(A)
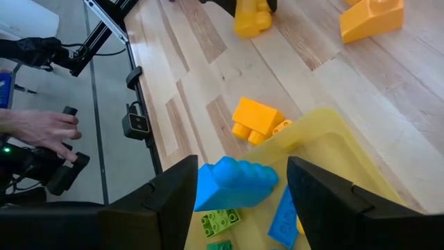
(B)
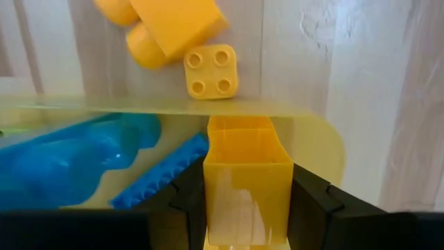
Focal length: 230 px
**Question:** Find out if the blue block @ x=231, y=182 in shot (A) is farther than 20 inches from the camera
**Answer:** Nope.

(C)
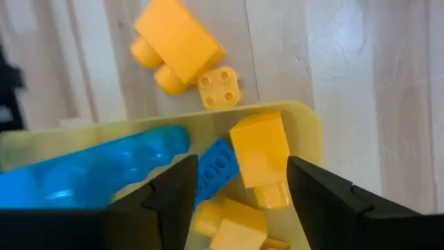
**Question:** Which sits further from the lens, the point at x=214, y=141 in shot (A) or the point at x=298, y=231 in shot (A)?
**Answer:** The point at x=214, y=141 in shot (A).

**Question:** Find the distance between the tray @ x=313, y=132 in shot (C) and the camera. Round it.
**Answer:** 7 inches.

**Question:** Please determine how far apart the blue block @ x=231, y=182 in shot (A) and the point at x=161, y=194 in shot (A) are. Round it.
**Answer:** 6 inches.

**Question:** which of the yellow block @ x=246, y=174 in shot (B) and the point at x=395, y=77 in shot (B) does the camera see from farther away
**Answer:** The point at x=395, y=77 in shot (B).

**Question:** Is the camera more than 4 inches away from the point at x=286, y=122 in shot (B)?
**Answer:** Yep.

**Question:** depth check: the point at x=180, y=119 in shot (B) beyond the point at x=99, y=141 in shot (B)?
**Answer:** Yep.

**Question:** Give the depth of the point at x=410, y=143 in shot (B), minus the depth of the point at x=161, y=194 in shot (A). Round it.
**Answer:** 3 inches.

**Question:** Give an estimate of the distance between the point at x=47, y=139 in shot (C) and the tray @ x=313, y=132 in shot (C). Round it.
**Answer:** 11 inches.

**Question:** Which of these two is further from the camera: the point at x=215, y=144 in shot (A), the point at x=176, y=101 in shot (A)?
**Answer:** The point at x=176, y=101 in shot (A).

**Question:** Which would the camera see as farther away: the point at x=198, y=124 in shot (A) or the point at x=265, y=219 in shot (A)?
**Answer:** The point at x=198, y=124 in shot (A).

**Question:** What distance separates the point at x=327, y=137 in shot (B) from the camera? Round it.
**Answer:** 6 inches.

